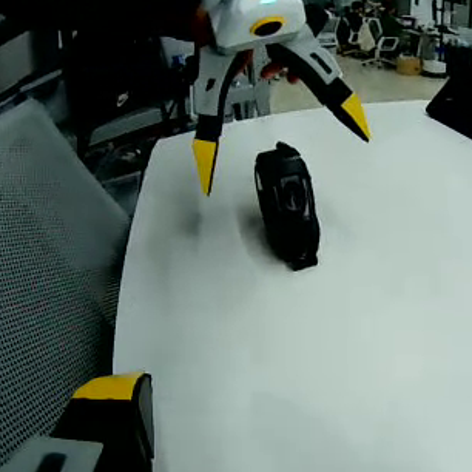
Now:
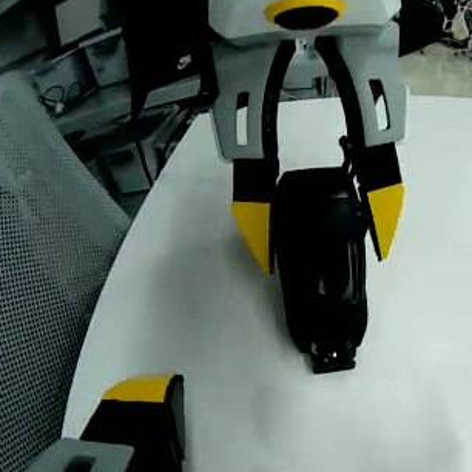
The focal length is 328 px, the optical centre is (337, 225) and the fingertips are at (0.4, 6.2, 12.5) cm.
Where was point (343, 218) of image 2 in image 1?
[296, 169]
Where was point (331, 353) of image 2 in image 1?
[302, 254]
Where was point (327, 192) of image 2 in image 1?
[285, 160]
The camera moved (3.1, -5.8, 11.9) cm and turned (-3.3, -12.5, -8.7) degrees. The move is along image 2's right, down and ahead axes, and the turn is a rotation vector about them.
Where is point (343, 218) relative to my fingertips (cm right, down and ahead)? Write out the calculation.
In image 1: (296, 169)
Lens distortion: small
With the camera's turn undone = (296, 169) rotated by (3.3, 12.5, 8.7) degrees = (378, 149)
Disparity in y = 149 - 218 = -69 px
Pixels from centre = 149 - 225 = -76 px
Depth = (focal length · move down - pixels from centre · move ahead) / disparity = (328 · (-5.8) - (-76) · 11.9) / (-69) = (-1902.4 - (-904.4)) / (-69) = -998 / (-69) = 14.5 cm
Right of the camera = (x - centre x) · depth / focal length = (343 - 337) · 14.5 / 328 = 0.3 cm
Down from the camera = (y - centre y) · depth / focal length = (218 - 225) · 14.5 / 328 = -0.3 cm
Offset = (right, down, depth) - fingertips = (0.3, -0.3, 14.5) - (0.4, 6.2, 12.5) = (-0.1, -6.5, 2.0) cm
Between the fingers? no
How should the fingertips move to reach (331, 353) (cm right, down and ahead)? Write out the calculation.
In image 1: (302, 254)
Lens distortion: small
With the camera's turn undone = (302, 254) rotated by (3.3, 12.5, 8.7) degrees = (371, 235)
Disparity in y = 235 - 353 = -118 px
Pixels from centre = 235 - 225 = 10 px
Depth = (focal length · move down - pixels from centre · move ahead) / disparity = (328 · (-5.8) - 10 · 11.9) / (-118) = (-1902.4 - 119) / (-118) = -2021.4 / (-118) = 17.1 cm
Right of the camera ≈ -0.3 cm
Down from the camera ≈ 7.0 cm
Offset = (right, down, depth) - fingertips = (-0.3, 7.0, 17.1) - (0.4, 6.2, 12.5) = (-0.7, 0.8, 4.6) cm
Between the fingers? no
